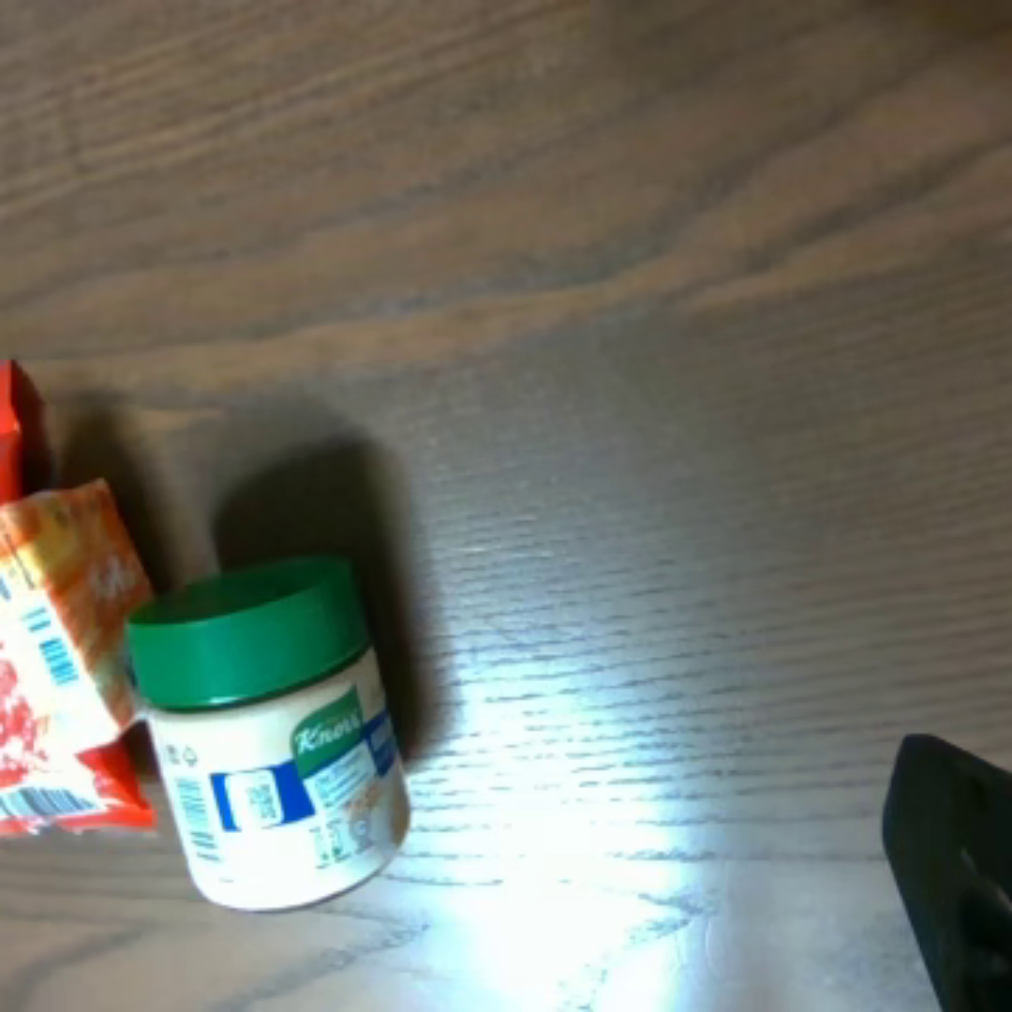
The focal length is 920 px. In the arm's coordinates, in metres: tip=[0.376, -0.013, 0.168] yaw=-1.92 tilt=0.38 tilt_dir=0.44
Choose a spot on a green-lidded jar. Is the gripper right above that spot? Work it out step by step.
Green-lidded jar: pixel (251, 645)
Going straight down, the gripper lands at: (573, 525)
Error right in the picture ≈ -0.074 m
Error up in the picture ≈ -0.024 m
Picture right, in the arm's axes = (cos(yaw), sin(yaw)) = (cos(-1.92), sin(-1.92)) = (-0.342, -0.940)
Picture up, in the arm's axes = (-sin(yaw), cos(yaw)) = (0.940, -0.342)
Move = error right · picture right + error up · picture up = -0.074 · (-0.342, -0.940) + (-0.024) · (0.940, -0.342) = (0.003, 0.078) m
Target = tip + move = (0.376, -0.013) + (0.003, 0.078) = (0.379, 0.065) m
Length of the move = √(0.003² + 0.078²) = 0.078 m
Lined up (within 0.02 m)? 0.078 ≥ 0.02, so no
